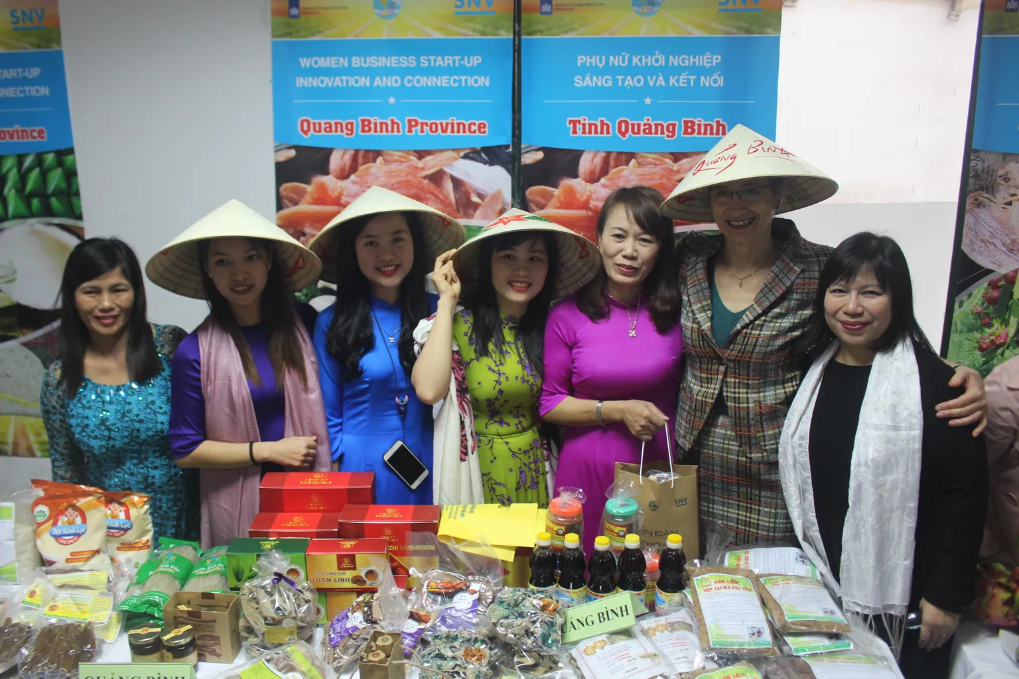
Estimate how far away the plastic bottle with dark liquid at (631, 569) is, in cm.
139.0
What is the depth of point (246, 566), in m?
1.42
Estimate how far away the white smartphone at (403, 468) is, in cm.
199.5
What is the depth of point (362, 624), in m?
1.34
